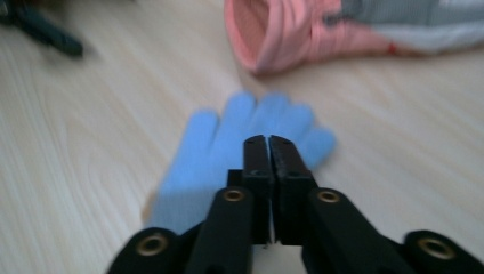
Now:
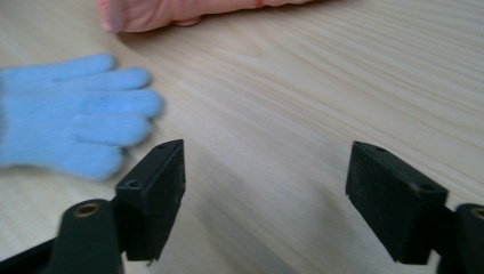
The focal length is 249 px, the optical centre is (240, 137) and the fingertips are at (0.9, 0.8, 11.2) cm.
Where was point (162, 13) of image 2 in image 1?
[302, 55]
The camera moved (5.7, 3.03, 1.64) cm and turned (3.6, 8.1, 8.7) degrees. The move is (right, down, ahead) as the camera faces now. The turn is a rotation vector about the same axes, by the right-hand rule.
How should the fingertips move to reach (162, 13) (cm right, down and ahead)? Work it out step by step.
Match in image 1: (302, 55)
Lens distortion: small
With the camera's turn undone = (302, 55) rotated by (-3.6, -8.1, -8.7) degrees = (254, 68)
Disparity in x = 254 - 162 = 92 px
Pixels from centre = 254 - 240 = 14 px
Depth = (focal length * move right - pixels from centre * move ahead) / disparity = (249 * 5.7 - 14 * 1.64) / 92 = (1419.3 - 22.96) / 92 = 1396.34 / 92 = 15.2 cm
Right of the camera = (x - centre x) * depth / focal length = (162 - 240) * 15.2 / 249 = -4.8 cm
Down from the camera = (y - centre y) * depth / focal length = (13 - 137) * 15.2 / 249 = -7.6 cm
Offset = (right, down, depth) - fingertips = (-4.8, -7.6, 15.2) - (0.9, 0.8, 11.2) = (-5.7, -8.4, 4.0) cm
Would closing now pinch that exact spot? no
